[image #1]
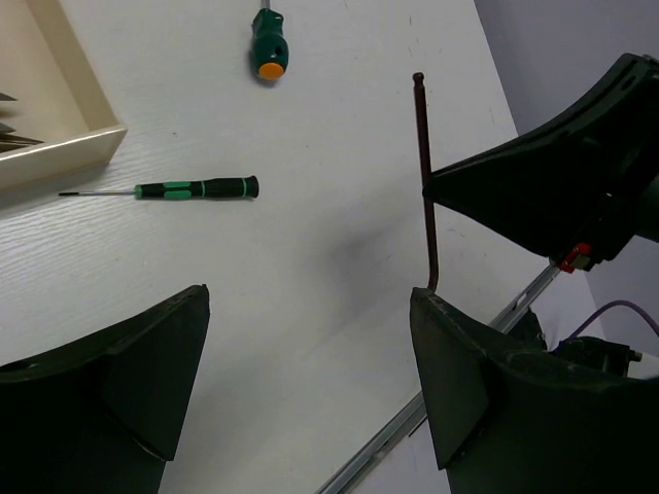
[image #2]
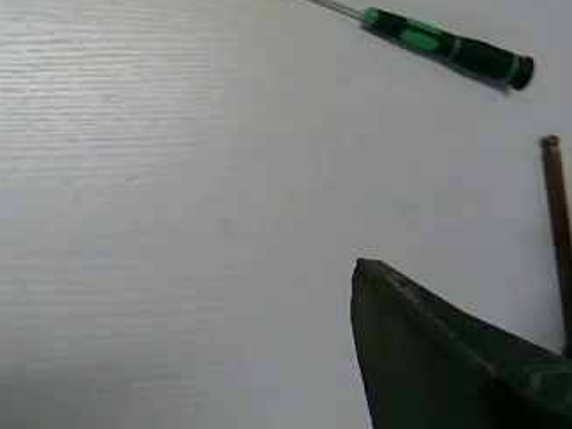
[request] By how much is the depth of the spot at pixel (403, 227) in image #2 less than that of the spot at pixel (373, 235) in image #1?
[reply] 0.070 metres
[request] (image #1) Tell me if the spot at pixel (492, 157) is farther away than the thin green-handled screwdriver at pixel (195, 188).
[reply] no
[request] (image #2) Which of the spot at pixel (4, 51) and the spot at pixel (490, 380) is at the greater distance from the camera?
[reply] the spot at pixel (4, 51)
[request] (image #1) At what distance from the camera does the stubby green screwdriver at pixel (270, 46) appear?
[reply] about 0.351 metres
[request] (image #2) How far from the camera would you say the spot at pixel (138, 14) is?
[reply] about 0.311 metres
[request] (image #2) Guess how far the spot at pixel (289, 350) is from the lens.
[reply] about 0.342 metres
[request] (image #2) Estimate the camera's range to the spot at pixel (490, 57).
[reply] about 0.376 metres
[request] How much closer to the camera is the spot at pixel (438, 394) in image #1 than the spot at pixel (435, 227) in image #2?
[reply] 0.266 metres
